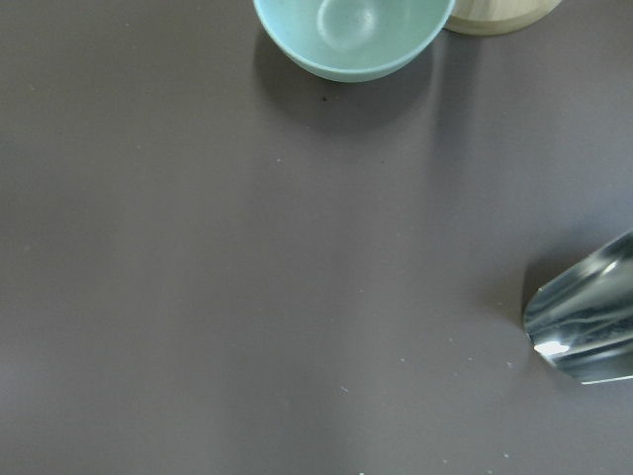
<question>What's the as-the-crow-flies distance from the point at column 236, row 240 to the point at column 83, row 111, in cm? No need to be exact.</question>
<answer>16 centimetres</answer>
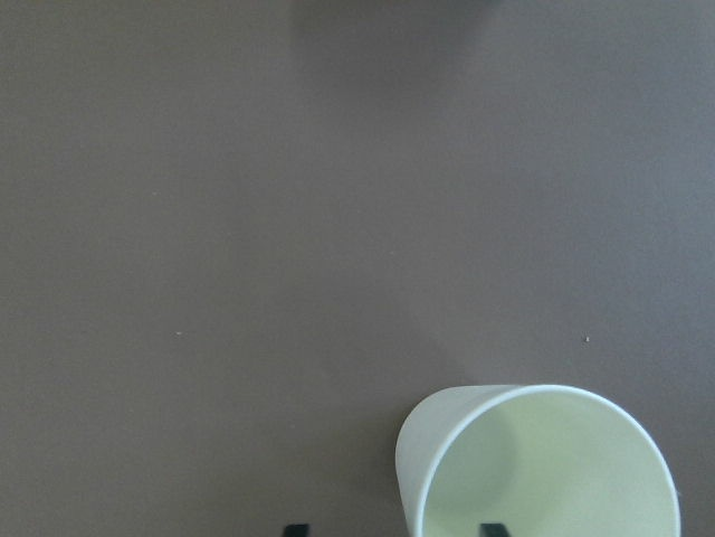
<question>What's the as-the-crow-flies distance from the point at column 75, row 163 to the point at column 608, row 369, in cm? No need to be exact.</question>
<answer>25 centimetres</answer>
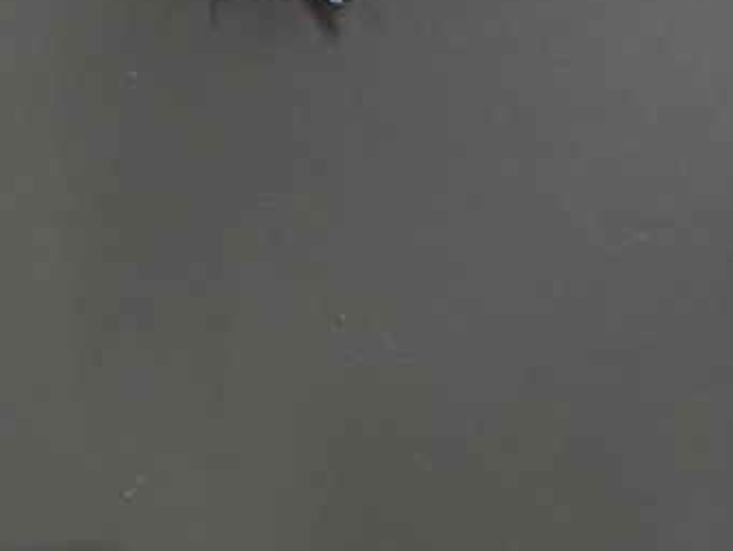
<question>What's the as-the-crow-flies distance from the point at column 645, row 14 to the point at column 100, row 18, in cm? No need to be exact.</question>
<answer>17 centimetres</answer>
